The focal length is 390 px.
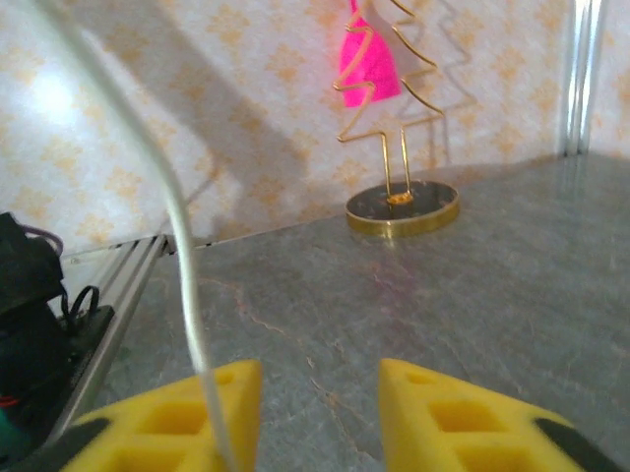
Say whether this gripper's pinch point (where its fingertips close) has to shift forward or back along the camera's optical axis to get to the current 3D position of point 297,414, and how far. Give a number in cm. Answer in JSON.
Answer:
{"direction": "forward", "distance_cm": 17.2}

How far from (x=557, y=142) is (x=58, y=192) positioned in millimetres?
844

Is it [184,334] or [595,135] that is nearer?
[184,334]

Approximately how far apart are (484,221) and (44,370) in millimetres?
476

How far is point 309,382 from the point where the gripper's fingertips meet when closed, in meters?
0.21

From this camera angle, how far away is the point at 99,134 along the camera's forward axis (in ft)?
1.86

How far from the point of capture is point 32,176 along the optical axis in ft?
1.88

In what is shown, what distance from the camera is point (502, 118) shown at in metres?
0.66

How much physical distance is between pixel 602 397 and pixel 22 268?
40.9 centimetres

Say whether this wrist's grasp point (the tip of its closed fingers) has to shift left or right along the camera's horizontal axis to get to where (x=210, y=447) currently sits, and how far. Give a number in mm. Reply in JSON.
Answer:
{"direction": "left", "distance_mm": 17}

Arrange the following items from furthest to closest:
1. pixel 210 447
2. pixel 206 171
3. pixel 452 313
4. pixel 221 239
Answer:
pixel 221 239, pixel 206 171, pixel 452 313, pixel 210 447

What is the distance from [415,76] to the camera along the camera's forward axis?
60.4 centimetres

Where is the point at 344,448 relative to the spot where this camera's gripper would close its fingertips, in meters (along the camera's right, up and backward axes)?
(0.015, -0.098, -0.142)

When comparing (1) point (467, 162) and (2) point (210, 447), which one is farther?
(1) point (467, 162)

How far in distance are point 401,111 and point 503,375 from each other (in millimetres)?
465

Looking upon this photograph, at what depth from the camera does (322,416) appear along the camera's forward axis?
0.26m

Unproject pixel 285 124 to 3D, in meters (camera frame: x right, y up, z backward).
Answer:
(-0.052, 0.170, -0.603)

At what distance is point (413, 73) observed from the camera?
59.6cm

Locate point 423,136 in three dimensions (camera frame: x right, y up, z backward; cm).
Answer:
(17.6, 16.3, -64.5)

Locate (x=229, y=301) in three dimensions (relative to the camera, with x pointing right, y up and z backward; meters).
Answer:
(-0.096, -0.074, -0.414)

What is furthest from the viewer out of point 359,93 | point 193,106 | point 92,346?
point 193,106

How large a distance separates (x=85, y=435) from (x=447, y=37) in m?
0.67

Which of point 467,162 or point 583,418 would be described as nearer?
point 583,418

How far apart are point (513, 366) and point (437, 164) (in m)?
0.46

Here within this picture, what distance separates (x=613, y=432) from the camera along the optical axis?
8.48 inches

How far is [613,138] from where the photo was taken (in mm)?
610

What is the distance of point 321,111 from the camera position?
60.4cm
